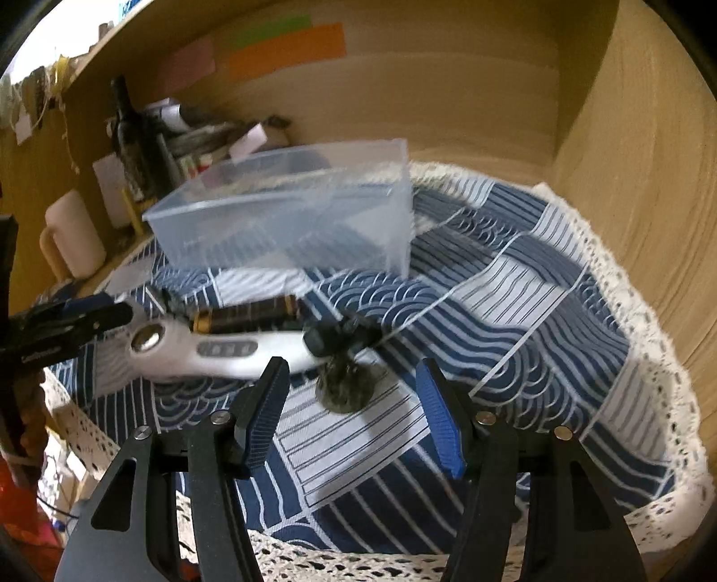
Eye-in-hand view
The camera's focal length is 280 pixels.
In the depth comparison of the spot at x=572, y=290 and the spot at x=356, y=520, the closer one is the spot at x=356, y=520.
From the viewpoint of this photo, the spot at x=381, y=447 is 4.7 inches away.
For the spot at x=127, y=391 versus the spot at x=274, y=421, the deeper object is the spot at x=127, y=391.
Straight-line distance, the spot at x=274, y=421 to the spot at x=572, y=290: 9.2 inches.
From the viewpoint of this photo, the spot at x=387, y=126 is 14.0 inches away.
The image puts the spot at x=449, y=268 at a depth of 8.5 inches.
